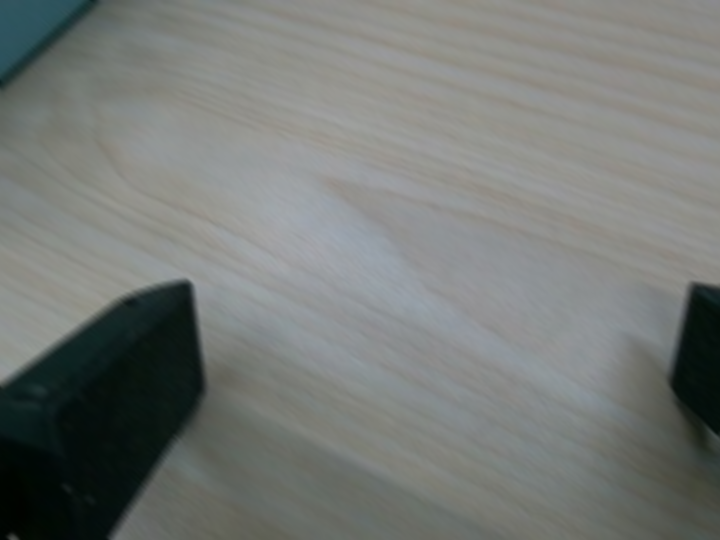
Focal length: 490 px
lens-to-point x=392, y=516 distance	116 mm
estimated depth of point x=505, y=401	124 mm
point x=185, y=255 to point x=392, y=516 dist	96 mm
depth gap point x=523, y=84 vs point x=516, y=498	54 mm
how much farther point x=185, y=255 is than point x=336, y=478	32 mm
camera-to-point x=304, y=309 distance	141 mm
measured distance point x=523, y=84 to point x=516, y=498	134 mm
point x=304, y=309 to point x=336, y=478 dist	46 mm
